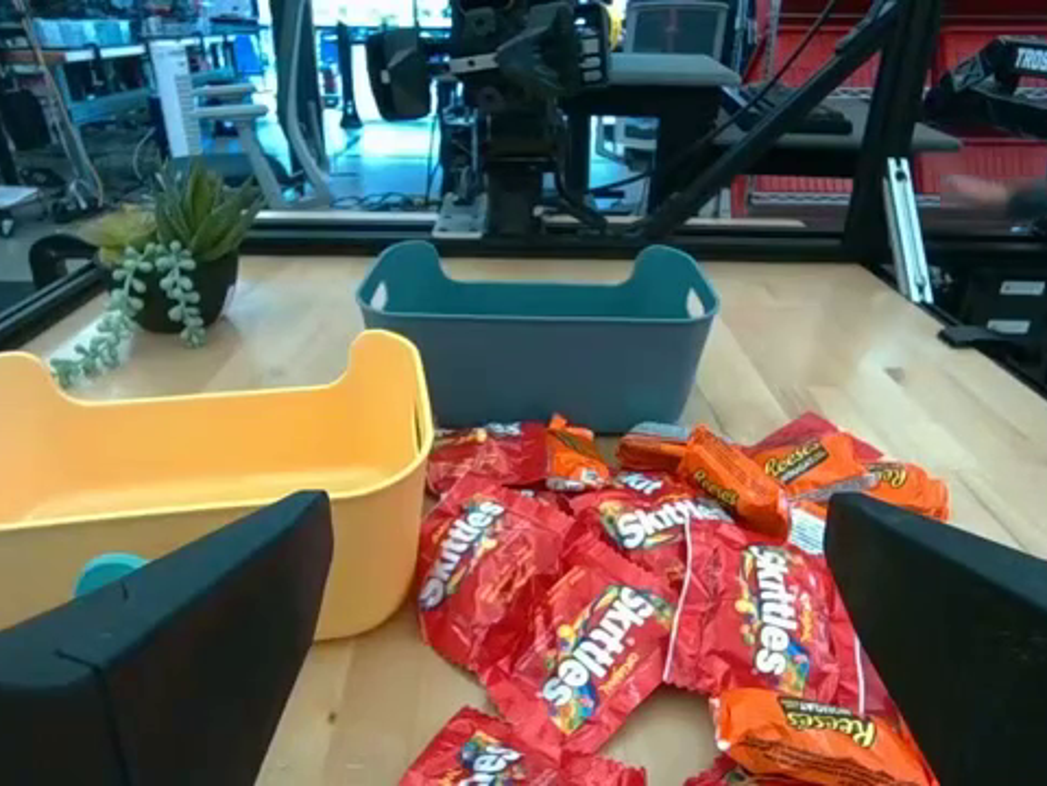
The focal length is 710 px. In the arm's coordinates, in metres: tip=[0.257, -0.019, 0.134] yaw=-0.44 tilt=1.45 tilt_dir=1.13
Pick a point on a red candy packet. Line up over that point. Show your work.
Red candy packet: at (581, 669)
Spot straight below the gripper: below the image
Error right in the image ≈ 0.009 m
Error up in the image ≈ 0.095 m
Image right, in the arm's axes = (cos(yaw), sin(yaw)) = (cos(-0.44), sin(-0.44)) = (0.905, -0.426)
Image up, in the arm's axes = (-sin(yaw), cos(yaw)) = (0.426, 0.905)
Move = error right × image right + error up × image up = 0.009 × (0.905, -0.426) + 0.095 × (0.426, 0.905) = (0.049, 0.082) m
Target = tip + move = (0.257, -0.019) + (0.049, 0.082) = (0.306, 0.063) m
Length of the move = √(0.049² + 0.082²) = 0.096 m
Lined up already (within 0.02 m)? 0.096 ≥ 0.02, so no
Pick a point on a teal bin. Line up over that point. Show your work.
Teal bin: at (581, 350)
Spot straight below the gripper: below the image
Error right in the image ≈ 0.018 m
Error up in the image ≈ 0.258 m
Image right, in the arm's axes = (cos(yaw), sin(yaw)) = (cos(-0.44), sin(-0.44)) = (0.905, -0.426)
Image up, in the arm's axes = (-sin(yaw), cos(yaw)) = (0.426, 0.905)
Move = error right × image right + error up × image up = 0.018 × (0.905, -0.426) + 0.258 × (0.426, 0.905) = (0.126, 0.226) m
Target = tip + move = (0.257, -0.019) + (0.126, 0.226) = (0.383, 0.207) m
Length of the move = √(0.126² + 0.226²) = 0.259 m
Lined up already (within 0.02 m)? 0.259 ≥ 0.02, so no
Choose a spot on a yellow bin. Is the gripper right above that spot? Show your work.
Yellow bin: at (9, 481)
Spot straight below the gripper: below the image
Error right in the image ≈ -0.248 m
Error up in the image ≈ 0.180 m
Image right, in the arm's axes = (cos(yaw), sin(yaw)) = (cos(-0.44), sin(-0.44)) = (0.905, -0.426)
Image up, in the arm's axes = (-sin(yaw), cos(yaw)) = (0.426, 0.905)
Move = error right × image right + error up × image up = -0.248 × (0.905, -0.426) + 0.180 × (0.426, 0.905) = (-0.148, 0.269) m
Target = tip + move = (0.257, -0.019) + (-0.148, 0.269) = (0.109, 0.250) m
Length of the move = √((-0.148)² + 0.269²) = 0.307 m
Lined up (within 0.02 m)? 0.307 ≥ 0.02, so no
